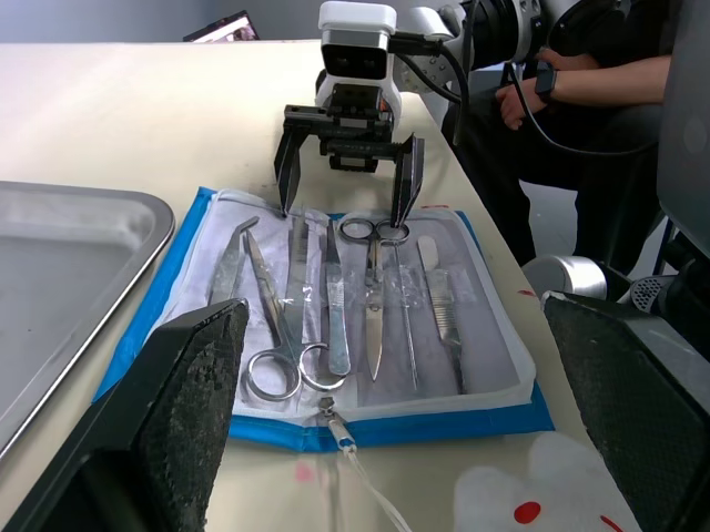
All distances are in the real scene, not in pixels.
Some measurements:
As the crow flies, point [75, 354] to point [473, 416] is 18.7 cm.
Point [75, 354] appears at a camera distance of 20.7 cm.
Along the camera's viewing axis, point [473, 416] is 18.3 cm out.
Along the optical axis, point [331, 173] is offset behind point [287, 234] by 6.9 cm.
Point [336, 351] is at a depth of 21.3 cm.
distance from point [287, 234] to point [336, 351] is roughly 10.2 cm
